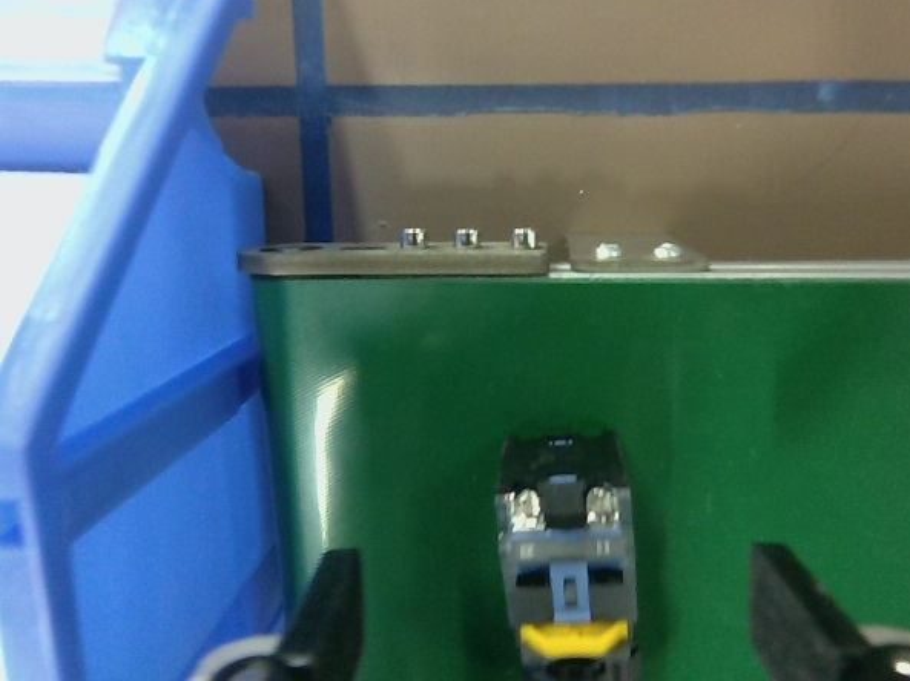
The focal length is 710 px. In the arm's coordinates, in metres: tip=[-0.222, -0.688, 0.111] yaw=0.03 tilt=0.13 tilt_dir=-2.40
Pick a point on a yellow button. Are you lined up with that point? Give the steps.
Yellow button: pixel (591, 638)
Spot straight below the gripper: (551, 542)
Error right in the picture ≈ 0.010 m
Error up in the picture ≈ -0.028 m
Picture right, in the arm's axes = (cos(yaw), sin(yaw)) = (cos(0.03), sin(0.03)) = (1.000, 0.030)
Picture up, in the arm's axes = (-sin(yaw), cos(yaw)) = (-0.030, 1.000)
Move = error right * picture right + error up * picture up = 0.010 * (1.000, 0.030) + (-0.028) * (-0.030, 1.000) = (0.011, -0.028) m
Target = tip + move = (-0.222, -0.688) + (0.011, -0.028) = (-0.211, -0.716) m
Length of the move = sqrt(0.011^2 + (-0.028)^2) = 0.030 m
Lined up (within 0.02 m)? 0.030 >= 0.02, so no
